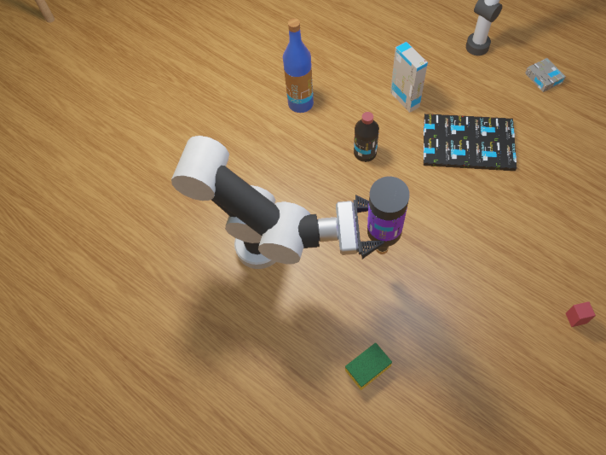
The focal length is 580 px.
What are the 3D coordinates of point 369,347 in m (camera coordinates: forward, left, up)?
(1.339, -0.153, -0.277)

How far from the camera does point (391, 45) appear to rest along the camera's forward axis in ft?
6.01

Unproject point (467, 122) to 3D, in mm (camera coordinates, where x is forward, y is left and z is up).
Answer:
(1656, -468, 298)

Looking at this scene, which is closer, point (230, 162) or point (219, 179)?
point (219, 179)

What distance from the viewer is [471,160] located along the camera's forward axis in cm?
159.4

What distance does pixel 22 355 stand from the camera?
1.41 metres

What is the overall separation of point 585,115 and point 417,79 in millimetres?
514

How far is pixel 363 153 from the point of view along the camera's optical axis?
159.3cm

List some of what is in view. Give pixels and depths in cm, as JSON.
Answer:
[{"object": "box", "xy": [545, 74], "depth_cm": 170.8}, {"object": "book", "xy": [469, 142], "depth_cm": 162.4}, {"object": "sponge", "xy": [368, 365], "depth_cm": 131.9}, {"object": "bottle", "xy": [297, 71], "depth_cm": 157.2}]

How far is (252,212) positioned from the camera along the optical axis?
1.22 meters

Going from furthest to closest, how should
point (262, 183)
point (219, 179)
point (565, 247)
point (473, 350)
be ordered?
point (262, 183) → point (565, 247) → point (473, 350) → point (219, 179)

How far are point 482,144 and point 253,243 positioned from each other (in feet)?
2.31

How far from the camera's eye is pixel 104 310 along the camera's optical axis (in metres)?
1.46

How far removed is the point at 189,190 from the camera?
1.23 m

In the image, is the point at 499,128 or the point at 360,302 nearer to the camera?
the point at 360,302

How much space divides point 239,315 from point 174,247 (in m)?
0.26

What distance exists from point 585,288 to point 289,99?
940 millimetres

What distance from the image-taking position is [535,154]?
1610mm
